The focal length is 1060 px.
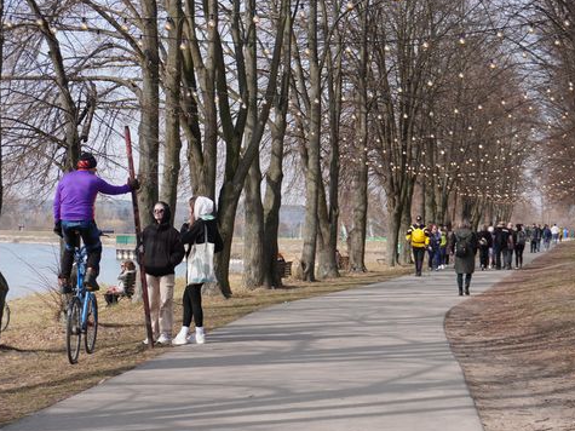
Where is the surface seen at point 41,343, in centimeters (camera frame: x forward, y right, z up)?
(1331, -308, -160)

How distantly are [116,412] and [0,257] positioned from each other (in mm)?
41687

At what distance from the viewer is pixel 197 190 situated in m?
21.2

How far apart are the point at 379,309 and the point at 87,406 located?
10213 mm

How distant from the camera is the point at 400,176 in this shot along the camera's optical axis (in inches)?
1700

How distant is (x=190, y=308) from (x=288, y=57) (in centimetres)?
1286

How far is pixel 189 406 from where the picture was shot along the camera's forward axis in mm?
8051

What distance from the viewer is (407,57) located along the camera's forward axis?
40.2 m

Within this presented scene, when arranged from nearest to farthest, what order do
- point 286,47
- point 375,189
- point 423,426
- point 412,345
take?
1. point 423,426
2. point 412,345
3. point 286,47
4. point 375,189

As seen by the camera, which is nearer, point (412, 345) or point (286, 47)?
point (412, 345)

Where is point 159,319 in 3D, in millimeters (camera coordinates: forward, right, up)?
(12706, -1538, -1241)

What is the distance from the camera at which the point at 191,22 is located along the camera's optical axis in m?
20.6

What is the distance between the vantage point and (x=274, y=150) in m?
26.6

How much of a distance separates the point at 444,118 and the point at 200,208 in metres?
36.9

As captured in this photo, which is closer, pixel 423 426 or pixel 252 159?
pixel 423 426

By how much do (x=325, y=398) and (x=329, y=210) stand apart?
2530 cm

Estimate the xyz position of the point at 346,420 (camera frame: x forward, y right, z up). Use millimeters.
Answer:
(7520, 422, -1460)

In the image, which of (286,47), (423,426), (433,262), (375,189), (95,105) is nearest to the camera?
(423,426)

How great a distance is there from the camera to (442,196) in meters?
54.2

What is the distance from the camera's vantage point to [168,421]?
7400mm

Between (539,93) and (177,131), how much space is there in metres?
21.8

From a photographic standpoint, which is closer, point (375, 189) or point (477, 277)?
point (477, 277)

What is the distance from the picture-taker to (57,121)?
21285mm
